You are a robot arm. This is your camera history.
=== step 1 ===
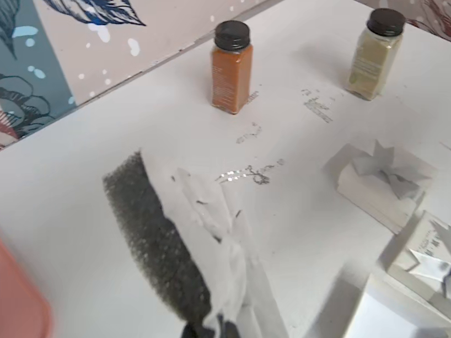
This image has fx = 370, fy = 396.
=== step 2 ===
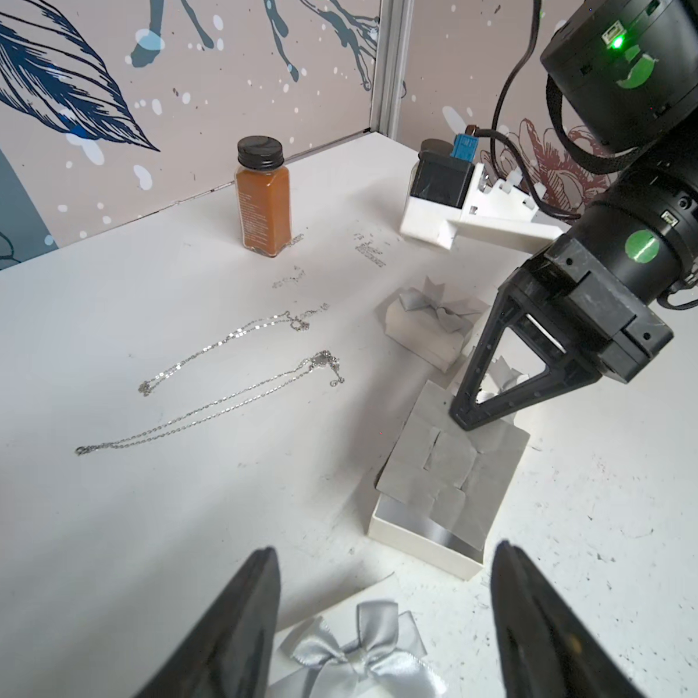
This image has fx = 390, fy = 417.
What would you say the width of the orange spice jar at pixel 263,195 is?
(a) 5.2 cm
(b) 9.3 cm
(a)

